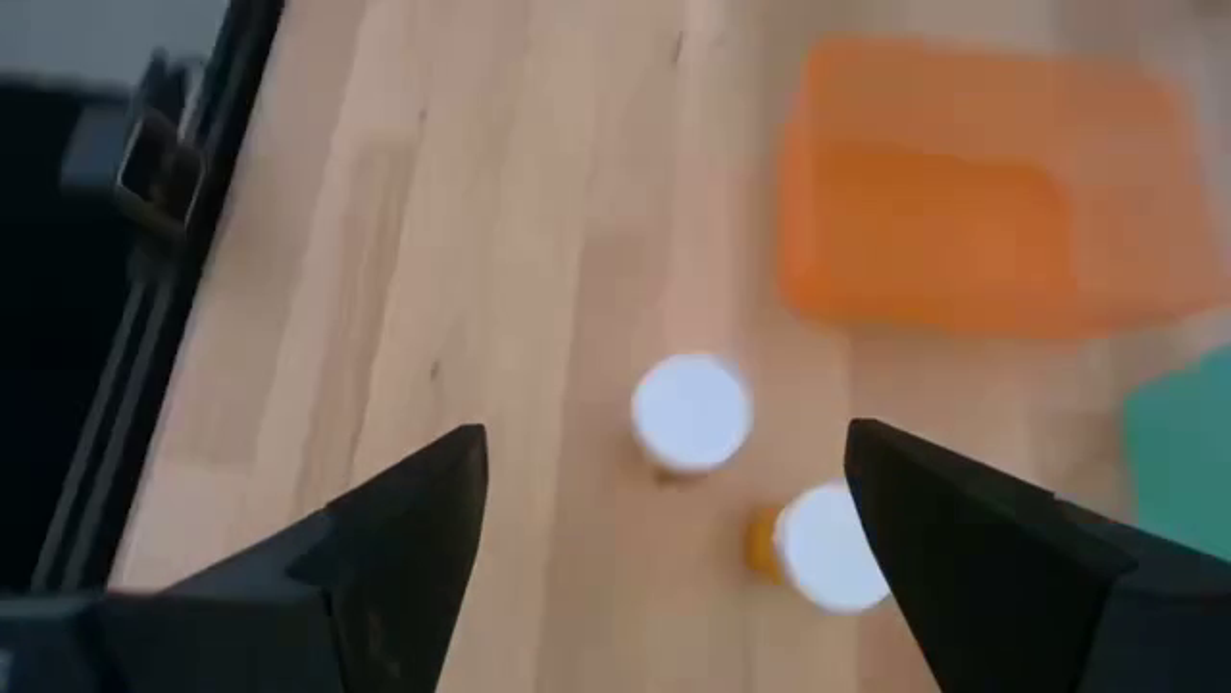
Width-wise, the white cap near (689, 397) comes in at 1.8 inches.
